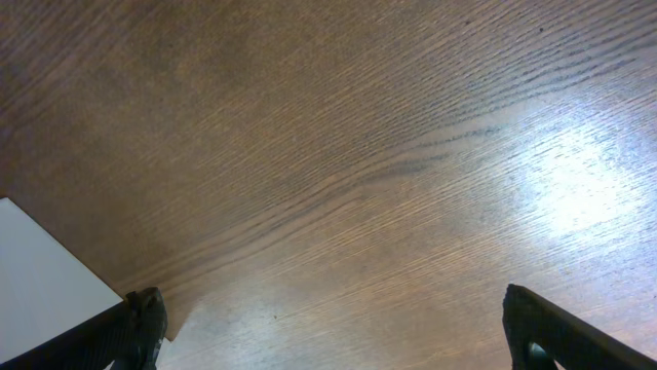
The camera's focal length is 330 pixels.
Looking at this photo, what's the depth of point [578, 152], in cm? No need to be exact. 21 cm
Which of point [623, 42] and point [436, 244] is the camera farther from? point [436, 244]
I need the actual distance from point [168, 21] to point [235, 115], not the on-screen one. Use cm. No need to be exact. 7 cm
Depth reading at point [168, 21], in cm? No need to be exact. 20 cm
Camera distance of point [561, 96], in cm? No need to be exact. 20 cm
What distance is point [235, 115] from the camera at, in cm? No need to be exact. 22 cm
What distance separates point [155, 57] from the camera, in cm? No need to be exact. 21 cm
